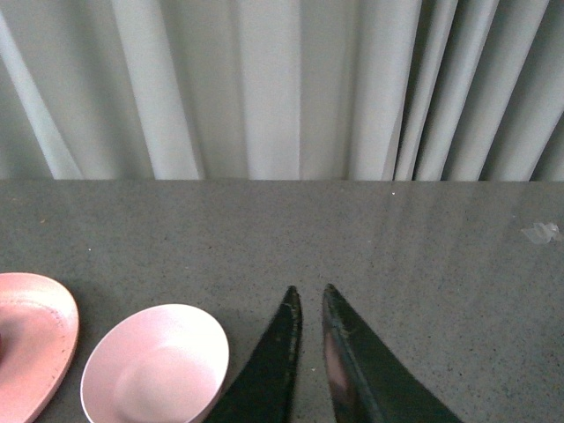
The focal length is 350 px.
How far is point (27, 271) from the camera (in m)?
0.442
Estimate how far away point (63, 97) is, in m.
0.531
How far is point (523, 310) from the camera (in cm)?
38.9
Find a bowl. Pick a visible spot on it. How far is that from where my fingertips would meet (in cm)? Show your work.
Where the fingertips would meet: at (309, 294), depth ≈ 10.0 cm
Bowl: at (157, 369), depth ≈ 33.0 cm
Ahead = object depth - fingertip depth = 33.0 - 10.0 = 23.0 cm
Right of the fingertips ≈ -12.6 cm
Down from the fingertips ≈ 12.3 cm
Total distance = sqrt(ahead^2 + right^2 + down^2) = sqrt(23.0^2 + (-12.6)^2 + 12.3^2) = 29.0 cm
